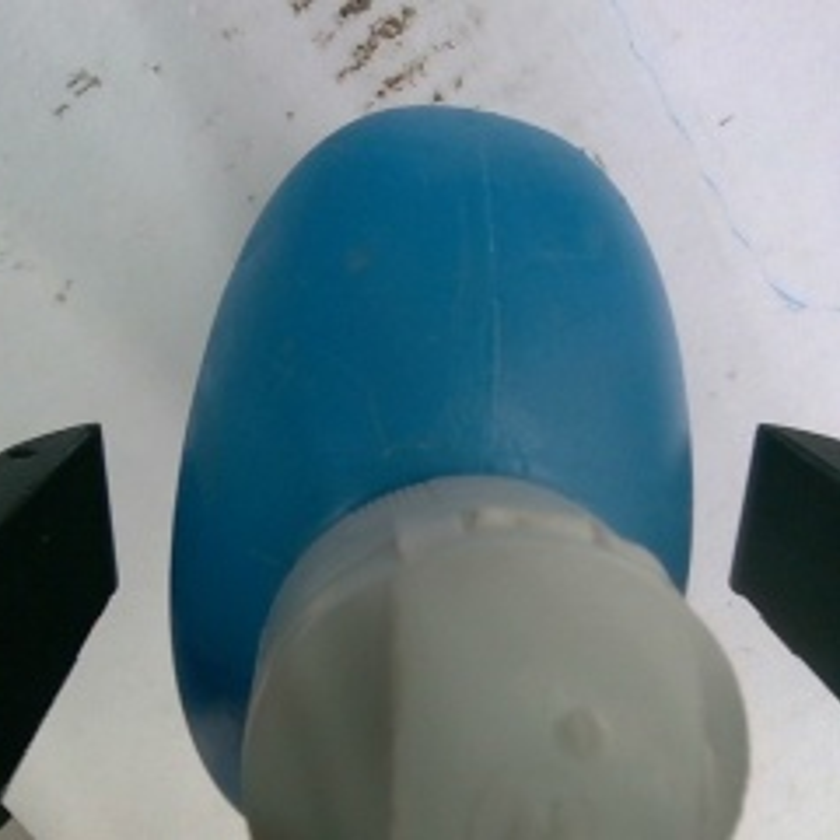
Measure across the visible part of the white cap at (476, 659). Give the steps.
True size ≈ 2.4 cm
Endpoints: (260, 659), (726, 659)
Size in the image = 726 − 260 = 466 px
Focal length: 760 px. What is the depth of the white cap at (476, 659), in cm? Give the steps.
Depth = focal length × true size / size in the image = 760 × 2.4 / 466 = 3.9 cm
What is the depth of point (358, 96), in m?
0.217
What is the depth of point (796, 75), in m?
0.221
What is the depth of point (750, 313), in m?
0.234
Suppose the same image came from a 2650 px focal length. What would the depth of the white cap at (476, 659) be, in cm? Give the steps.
Depth = focal length × true size / size in the image = 2650 × 2.4 / 466 = 13.6 cm
